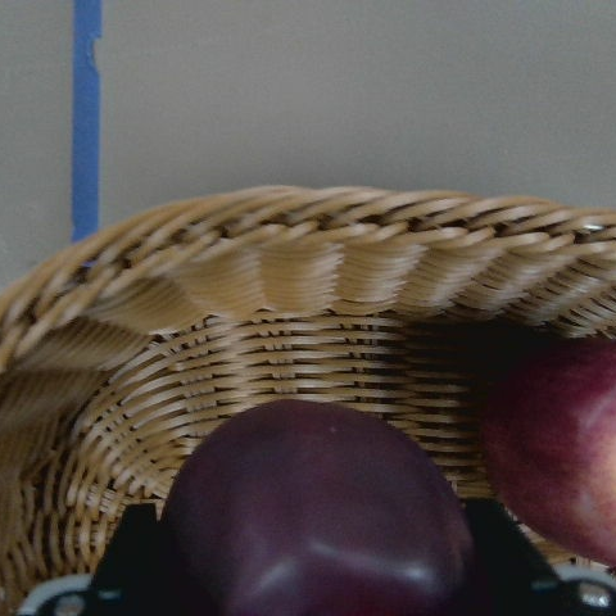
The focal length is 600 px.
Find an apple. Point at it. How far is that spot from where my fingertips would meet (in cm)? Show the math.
Where the fingertips would meet: pixel (308, 522), depth: about 16.0 cm
Apple: pixel (576, 424), depth: about 18.1 cm
Forward = object depth - fingertip depth = 18.1 - 16.0 = 2.1 cm
Right of the fingertips: about 8.3 cm
Down from the fingertips: about -2.2 cm
Distance = sqrt(forward^2 + right^2 + down^2) = sqrt(2.1^2 + 8.3^2 + (-2.2)^2) = 8.8 cm
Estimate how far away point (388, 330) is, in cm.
22.6
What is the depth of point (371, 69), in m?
0.24
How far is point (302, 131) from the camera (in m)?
0.23
